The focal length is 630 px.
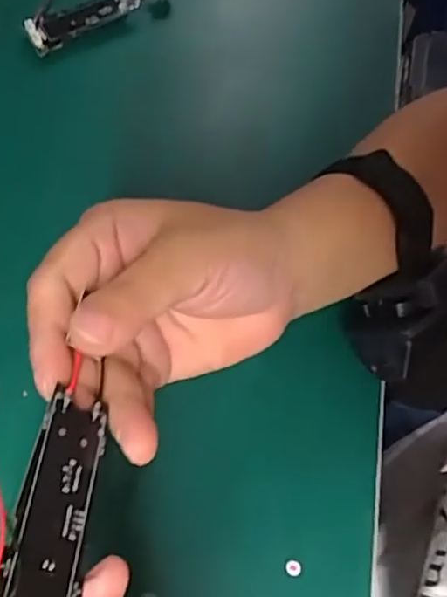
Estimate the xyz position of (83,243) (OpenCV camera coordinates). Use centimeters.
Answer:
(-4.9, -1.9, 21.4)

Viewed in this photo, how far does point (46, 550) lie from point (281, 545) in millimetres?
160

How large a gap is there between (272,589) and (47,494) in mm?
158

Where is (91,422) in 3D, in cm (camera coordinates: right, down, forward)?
(-4.1, 3.8, 18.9)

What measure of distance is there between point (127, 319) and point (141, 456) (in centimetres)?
4.1

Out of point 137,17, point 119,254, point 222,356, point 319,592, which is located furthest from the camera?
point 137,17

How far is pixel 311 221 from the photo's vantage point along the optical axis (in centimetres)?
26.2

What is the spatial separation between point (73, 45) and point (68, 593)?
1.204 feet

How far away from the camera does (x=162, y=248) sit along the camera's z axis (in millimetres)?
211

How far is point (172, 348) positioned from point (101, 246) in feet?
0.17

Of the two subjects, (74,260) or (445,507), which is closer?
(74,260)

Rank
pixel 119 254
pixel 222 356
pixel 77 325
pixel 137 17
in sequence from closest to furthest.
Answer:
pixel 77 325
pixel 119 254
pixel 222 356
pixel 137 17

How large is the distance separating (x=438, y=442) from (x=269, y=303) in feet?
0.89

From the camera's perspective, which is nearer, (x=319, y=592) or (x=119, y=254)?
(x=119, y=254)

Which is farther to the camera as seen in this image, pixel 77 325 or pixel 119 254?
pixel 119 254

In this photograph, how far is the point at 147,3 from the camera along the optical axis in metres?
0.45

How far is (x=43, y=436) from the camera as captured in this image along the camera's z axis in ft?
0.57

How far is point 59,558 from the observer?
6.50 inches

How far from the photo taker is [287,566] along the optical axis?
0.972 feet

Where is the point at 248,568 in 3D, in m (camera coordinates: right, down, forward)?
(0.009, 0.122, 0.292)

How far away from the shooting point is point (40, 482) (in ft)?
0.56

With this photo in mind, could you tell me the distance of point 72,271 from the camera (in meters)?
0.21

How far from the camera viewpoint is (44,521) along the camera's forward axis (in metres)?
0.17
